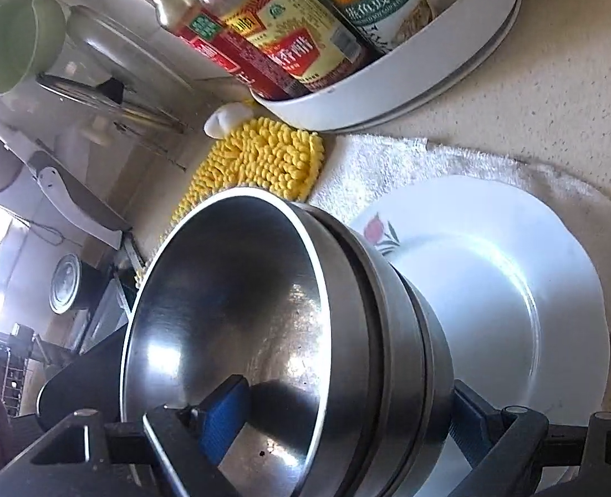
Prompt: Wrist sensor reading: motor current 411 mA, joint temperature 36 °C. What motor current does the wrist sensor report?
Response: The wrist sensor reports a motor current of 411 mA.

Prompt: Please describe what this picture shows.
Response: The picture shows a robotic gripper holding a stack of metal bowls above a kitchen counter, with a floral-decorated plate, a yellow microfibre cleaning item and several condiment containers nearby.

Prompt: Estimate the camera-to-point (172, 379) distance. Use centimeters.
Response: 16

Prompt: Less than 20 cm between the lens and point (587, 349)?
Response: Yes

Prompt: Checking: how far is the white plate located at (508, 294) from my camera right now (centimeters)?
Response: 17

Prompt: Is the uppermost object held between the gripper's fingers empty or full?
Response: It is empty.

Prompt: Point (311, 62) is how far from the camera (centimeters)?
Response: 29

